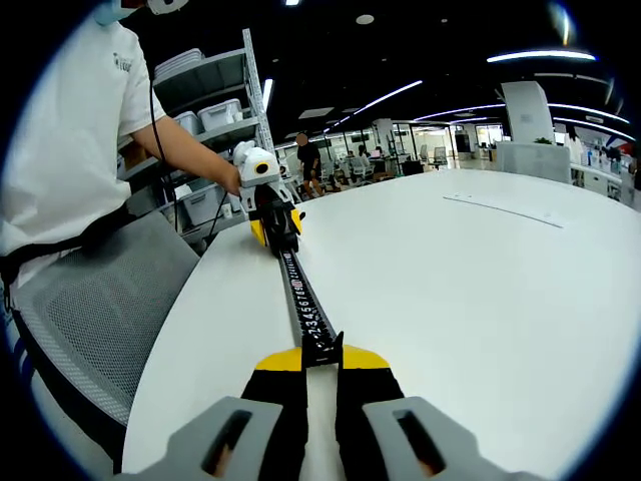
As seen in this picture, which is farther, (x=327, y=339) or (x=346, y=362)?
(x=327, y=339)

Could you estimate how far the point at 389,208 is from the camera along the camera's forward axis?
1.443ft

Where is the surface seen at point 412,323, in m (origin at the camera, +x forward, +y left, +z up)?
(0.143, -0.066, -0.057)

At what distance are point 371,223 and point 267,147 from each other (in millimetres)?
945

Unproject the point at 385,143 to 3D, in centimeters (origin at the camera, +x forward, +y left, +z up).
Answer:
(524.4, -171.0, 290.5)

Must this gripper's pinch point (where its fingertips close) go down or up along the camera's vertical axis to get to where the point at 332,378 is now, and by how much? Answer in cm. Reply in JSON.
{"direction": "down", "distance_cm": 2.0}

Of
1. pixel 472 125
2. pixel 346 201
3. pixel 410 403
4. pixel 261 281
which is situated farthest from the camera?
pixel 472 125

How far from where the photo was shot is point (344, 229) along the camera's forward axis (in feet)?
1.223

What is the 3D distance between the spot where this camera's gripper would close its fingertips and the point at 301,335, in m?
0.020

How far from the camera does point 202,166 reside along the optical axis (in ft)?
1.209

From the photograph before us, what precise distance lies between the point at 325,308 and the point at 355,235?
173 millimetres

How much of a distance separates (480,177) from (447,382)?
31.59 inches

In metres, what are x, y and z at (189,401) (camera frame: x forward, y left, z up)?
(0.102, 0.100, -0.114)

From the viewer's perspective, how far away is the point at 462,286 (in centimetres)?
16.1

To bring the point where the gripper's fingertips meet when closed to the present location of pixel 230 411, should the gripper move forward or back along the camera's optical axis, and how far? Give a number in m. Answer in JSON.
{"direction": "back", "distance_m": 0.077}

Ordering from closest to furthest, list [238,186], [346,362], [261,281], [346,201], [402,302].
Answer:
[346,362]
[402,302]
[261,281]
[238,186]
[346,201]

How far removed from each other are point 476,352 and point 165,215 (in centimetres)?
162.3

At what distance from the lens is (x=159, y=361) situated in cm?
14.3

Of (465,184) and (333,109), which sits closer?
(465,184)

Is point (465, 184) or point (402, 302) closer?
point (402, 302)

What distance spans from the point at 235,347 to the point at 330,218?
1.167 ft

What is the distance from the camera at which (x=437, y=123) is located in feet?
15.999

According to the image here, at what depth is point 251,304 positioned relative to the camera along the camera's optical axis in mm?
218

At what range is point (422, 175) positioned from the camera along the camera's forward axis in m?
0.819

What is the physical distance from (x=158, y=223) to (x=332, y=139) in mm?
6021

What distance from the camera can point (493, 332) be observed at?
0.105 metres

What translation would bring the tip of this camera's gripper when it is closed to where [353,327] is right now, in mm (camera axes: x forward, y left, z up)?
(31, -19, 0)
